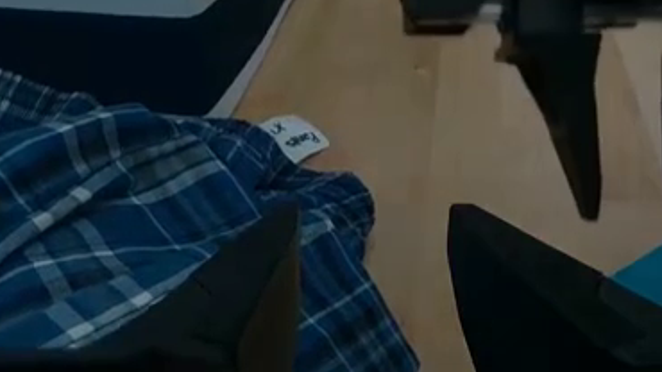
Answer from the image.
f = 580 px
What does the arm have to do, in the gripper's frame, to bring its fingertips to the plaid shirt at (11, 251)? 9.7 cm left, 3.1 cm down, 4.2 cm forward
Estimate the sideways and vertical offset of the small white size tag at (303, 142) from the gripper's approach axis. 2.3 cm left, 6.6 cm down
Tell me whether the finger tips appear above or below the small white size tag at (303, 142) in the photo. below
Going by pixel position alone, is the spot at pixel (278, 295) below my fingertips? yep
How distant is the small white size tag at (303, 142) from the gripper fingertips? 23.0 cm
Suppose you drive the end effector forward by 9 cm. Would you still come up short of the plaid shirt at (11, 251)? nope
